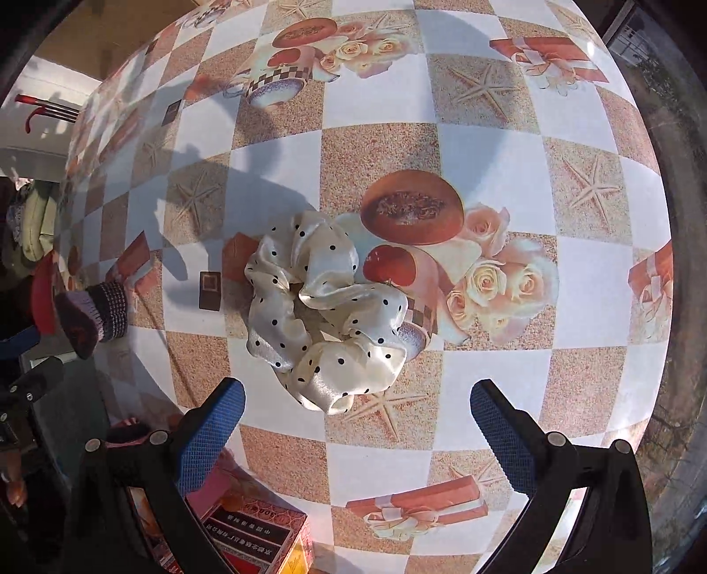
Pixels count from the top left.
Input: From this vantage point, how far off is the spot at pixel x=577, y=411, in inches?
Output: roughly 4.8 inches
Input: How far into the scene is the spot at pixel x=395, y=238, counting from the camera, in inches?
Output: roughly 5.4 inches
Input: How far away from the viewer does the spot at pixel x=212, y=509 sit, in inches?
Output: roughly 6.0 inches
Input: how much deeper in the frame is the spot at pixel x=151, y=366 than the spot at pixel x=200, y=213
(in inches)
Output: roughly 1.0 inches
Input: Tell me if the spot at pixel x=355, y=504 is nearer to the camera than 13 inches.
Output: yes
